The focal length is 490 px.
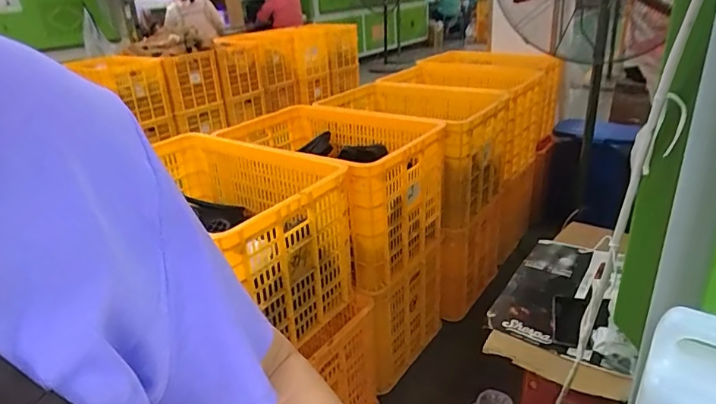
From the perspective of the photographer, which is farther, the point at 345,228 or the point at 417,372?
the point at 417,372

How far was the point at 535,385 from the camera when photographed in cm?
116.1

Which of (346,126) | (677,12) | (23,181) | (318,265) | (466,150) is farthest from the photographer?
(346,126)

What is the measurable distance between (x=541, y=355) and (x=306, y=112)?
1.204 m

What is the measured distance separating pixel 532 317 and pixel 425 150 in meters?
0.548

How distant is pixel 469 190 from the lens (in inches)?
65.91

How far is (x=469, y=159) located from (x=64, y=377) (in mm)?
1515

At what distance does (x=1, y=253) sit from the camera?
15.7 cm

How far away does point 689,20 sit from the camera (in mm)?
356

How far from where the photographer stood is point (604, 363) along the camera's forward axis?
3.331 ft

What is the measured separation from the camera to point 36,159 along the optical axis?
0.171 meters

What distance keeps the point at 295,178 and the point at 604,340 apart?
0.851 metres

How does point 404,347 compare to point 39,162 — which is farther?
point 404,347

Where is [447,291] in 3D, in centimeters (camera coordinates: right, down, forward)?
(33.9, 33.9, 183.1)

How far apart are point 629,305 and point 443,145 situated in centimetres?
106.9

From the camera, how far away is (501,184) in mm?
2046

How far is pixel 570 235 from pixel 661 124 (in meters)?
1.207

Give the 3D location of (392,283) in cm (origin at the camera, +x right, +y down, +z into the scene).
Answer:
(10.1, 24.0, 142.7)

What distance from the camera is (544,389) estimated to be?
1.154m

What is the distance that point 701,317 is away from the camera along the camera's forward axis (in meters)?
0.289

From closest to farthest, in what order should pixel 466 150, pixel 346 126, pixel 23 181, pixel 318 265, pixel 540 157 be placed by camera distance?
1. pixel 23 181
2. pixel 318 265
3. pixel 466 150
4. pixel 346 126
5. pixel 540 157

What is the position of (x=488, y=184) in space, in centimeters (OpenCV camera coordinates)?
(48.9, -6.4, 182.5)
